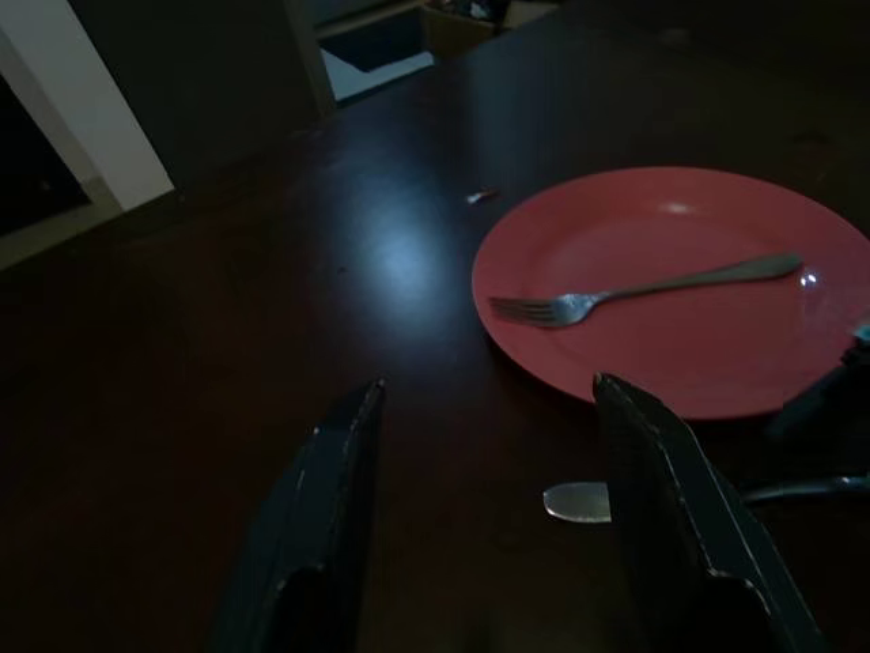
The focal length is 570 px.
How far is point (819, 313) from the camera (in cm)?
27.4
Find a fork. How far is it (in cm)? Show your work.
Location: (639, 289)
Endpoints: (502, 316), (799, 270)
Size in the image = sqrt((799 - 502)^2 + (316 - 270)^2) = 301 px
Physical size ≈ 15.8 cm
Depth = focal length * physical size / size in the image = 570 * 15.8 / 301 = 29.9 cm
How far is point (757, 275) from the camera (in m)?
0.300
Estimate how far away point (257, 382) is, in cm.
31.5
